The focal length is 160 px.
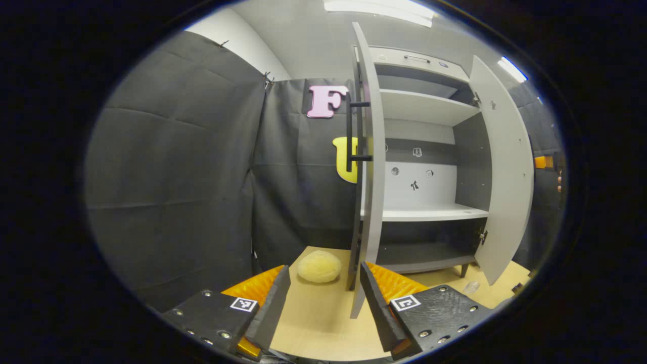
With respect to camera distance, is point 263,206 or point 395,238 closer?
point 395,238

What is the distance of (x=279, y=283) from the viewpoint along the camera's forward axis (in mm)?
105

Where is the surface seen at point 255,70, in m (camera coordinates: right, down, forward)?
(-0.521, -0.988, 0.845)

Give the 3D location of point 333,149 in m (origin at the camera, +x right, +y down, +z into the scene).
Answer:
(0.056, -0.228, 0.904)

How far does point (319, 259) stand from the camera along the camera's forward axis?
620 mm

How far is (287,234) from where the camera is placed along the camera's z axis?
95.3 cm

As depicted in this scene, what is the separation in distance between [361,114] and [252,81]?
0.979 meters

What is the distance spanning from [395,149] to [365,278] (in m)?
0.695

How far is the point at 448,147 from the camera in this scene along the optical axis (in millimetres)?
625

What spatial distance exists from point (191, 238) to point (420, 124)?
124.5 centimetres

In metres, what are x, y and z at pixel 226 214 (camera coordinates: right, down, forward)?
(-0.510, 0.173, 0.724)

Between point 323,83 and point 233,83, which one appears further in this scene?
point 323,83

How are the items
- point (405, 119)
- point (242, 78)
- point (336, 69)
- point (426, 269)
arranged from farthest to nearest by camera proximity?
point (336, 69) > point (242, 78) > point (405, 119) > point (426, 269)

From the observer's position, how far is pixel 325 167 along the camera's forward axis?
906 mm

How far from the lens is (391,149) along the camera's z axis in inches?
26.98

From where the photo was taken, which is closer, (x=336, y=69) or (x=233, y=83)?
(x=233, y=83)

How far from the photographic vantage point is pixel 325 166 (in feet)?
2.973

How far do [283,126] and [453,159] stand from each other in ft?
3.345

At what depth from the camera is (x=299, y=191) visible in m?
0.928

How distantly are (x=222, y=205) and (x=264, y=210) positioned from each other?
11.43 inches

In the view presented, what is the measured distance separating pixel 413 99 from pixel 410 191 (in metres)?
0.463

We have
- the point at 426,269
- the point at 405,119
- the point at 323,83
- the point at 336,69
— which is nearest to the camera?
the point at 426,269

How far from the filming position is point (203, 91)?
500 mm
